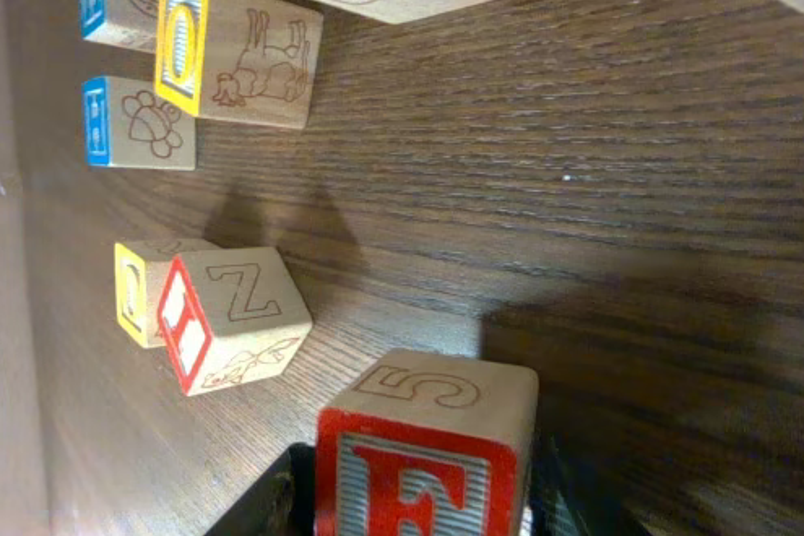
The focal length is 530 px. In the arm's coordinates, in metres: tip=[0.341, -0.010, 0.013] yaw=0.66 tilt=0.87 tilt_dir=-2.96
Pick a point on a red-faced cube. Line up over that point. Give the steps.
Red-faced cube: at (234, 317)
Spot straight below the gripper: (482, 439)
Gap right in the picture ≈ -0.064 m
Gap up in the picture ≈ 0.020 m
Picture right, in the arm's axes = (cos(yaw), sin(yaw)) = (cos(0.66), sin(0.66)) = (0.790, 0.613)
Picture up, in the arm's axes = (-sin(yaw), cos(yaw)) = (-0.613, 0.790)
Move = gap right · picture right + gap up · picture up = -0.064 · (0.790, 0.613) + 0.020 · (-0.613, 0.790) = (-0.063, -0.023) m
New position = tip + move = (0.341, -0.010) + (-0.063, -0.023) = (0.278, -0.033) m
Length of the move = √((-0.063)² + (-0.023)²) = 0.067 m
Lined up before the move (within 0.02 m)? 0.067 ≥ 0.02, so no
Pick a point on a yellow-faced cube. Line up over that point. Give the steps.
Yellow-faced cube: at (237, 39)
Spot straight below the gripper: (482, 439)
Gap right in the picture ≈ -0.055 m
Gap up in the picture ≈ 0.087 m
Picture right, in the arm's axes = (cos(yaw), sin(yaw)) = (cos(0.66), sin(0.66)) = (0.790, 0.613)
Picture up, in the arm's axes = (-sin(yaw), cos(yaw)) = (-0.613, 0.790)
Move = gap right · picture right + gap up · picture up = -0.055 · (0.790, 0.613) + 0.087 · (-0.613, 0.790) = (-0.097, 0.035) m
New position = tip + move = (0.341, -0.010) + (-0.097, 0.035) = (0.244, 0.025) m
Length of the move = √((-0.097)² + 0.035²) = 0.103 m
Lined up before the move (within 0.02 m)? 0.103 ≥ 0.02, so no
